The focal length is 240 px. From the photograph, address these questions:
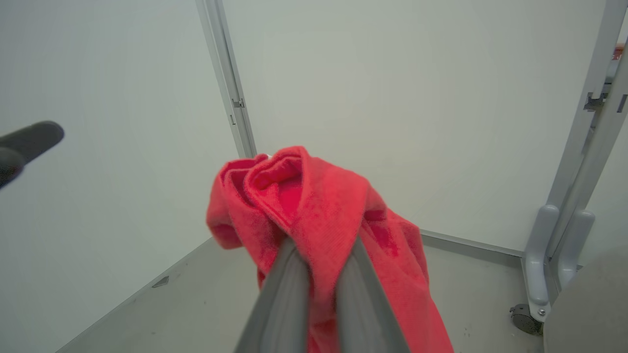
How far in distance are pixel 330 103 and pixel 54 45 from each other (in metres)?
0.663

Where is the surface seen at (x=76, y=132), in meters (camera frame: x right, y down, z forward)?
(-0.536, -0.099, 0.523)

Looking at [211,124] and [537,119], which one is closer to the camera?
[537,119]

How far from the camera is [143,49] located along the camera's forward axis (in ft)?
1.986

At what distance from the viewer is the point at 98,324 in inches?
27.01

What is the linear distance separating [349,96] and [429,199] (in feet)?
1.289

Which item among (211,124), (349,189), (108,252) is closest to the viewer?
(349,189)

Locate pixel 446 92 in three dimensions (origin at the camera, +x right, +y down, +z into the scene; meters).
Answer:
(0.328, -0.205, 0.584)

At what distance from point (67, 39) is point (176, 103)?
0.261 metres

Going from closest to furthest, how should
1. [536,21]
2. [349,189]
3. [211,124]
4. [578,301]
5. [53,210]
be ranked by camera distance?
1. [349,189]
2. [578,301]
3. [536,21]
4. [53,210]
5. [211,124]

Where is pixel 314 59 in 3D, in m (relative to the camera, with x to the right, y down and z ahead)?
(0.003, -0.350, 0.720)

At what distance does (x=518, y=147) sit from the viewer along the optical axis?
553 millimetres

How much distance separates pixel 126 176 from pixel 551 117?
1.022m

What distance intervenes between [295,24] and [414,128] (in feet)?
1.516

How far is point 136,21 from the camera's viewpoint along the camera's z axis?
59.2 centimetres

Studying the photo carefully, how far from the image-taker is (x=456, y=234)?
72.5cm

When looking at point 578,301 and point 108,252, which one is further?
point 108,252

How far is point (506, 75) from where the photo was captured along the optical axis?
20.11 inches

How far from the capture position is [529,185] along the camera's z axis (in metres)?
0.573

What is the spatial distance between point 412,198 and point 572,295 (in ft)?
1.363

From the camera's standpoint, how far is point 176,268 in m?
0.863

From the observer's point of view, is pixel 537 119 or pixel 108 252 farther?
pixel 108 252

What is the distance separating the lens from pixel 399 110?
659 mm
